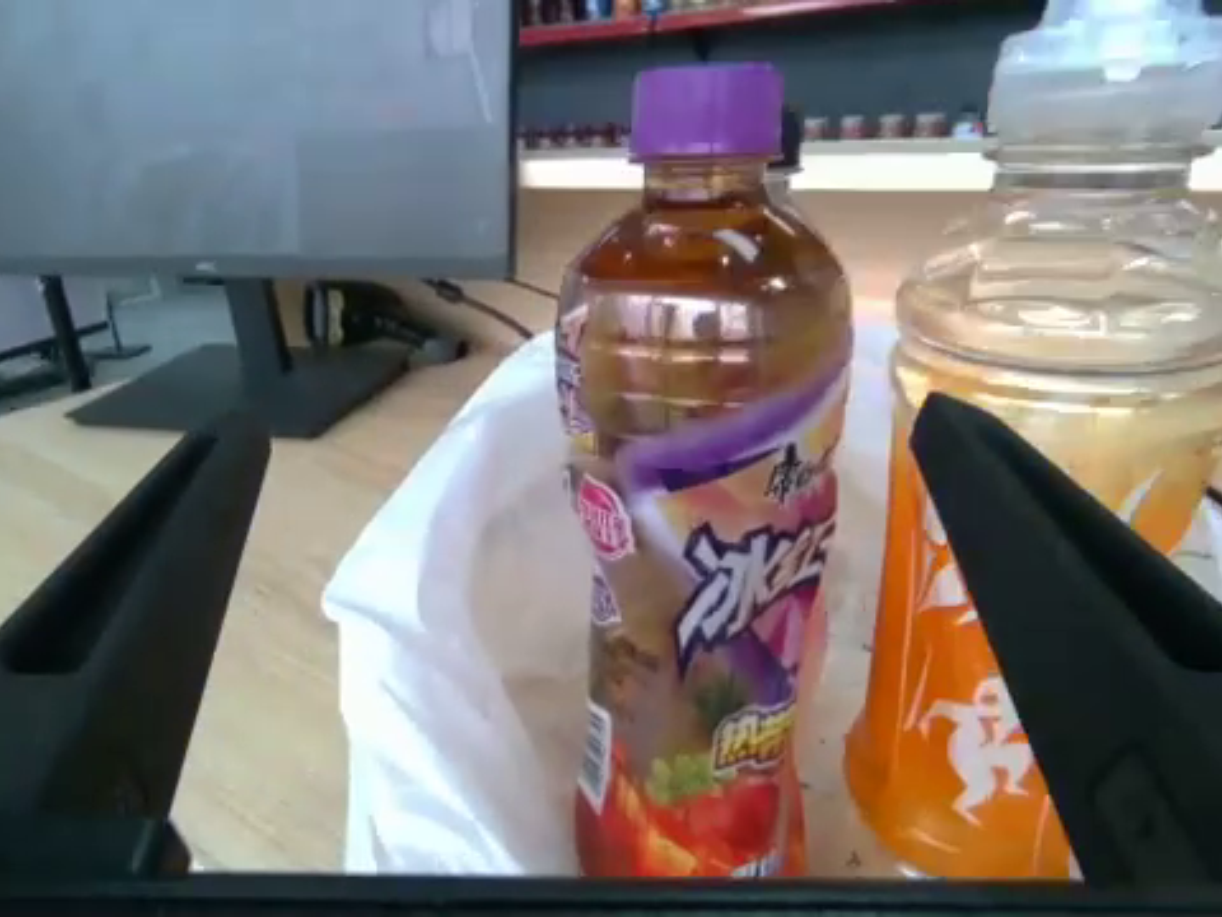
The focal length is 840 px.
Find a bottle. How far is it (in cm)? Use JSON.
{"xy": [706, 294], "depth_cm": 15.7}
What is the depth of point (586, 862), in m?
0.23
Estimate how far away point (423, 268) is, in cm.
60.3
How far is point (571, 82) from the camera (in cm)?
218.4
